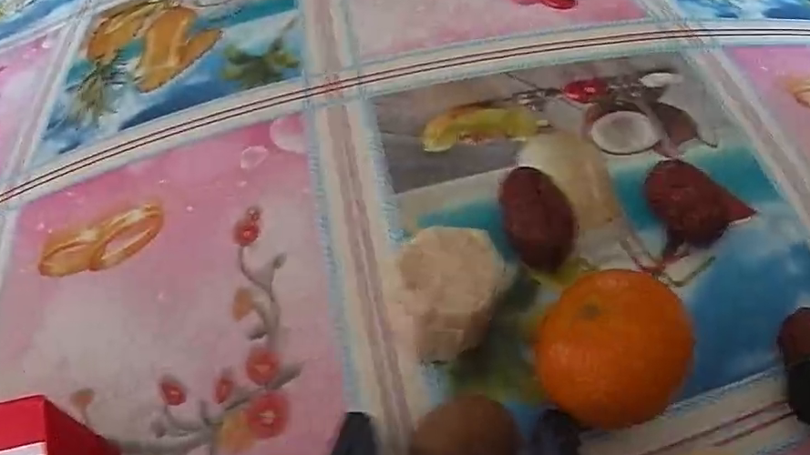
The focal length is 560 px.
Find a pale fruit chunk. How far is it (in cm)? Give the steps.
Pixel: (448, 275)
Opposite edges: (449, 227), (449, 360)
Size in the image = 360 − 227 = 133 px
True size ≈ 2.9 cm
Distance = focal length × true size / size in the image = 560 × 2.9 / 133 = 12.2 cm
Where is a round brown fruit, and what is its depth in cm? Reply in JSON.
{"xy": [464, 443], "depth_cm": 10.6}
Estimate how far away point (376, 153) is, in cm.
16.2
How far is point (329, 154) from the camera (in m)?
0.163
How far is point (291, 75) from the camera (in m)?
0.184
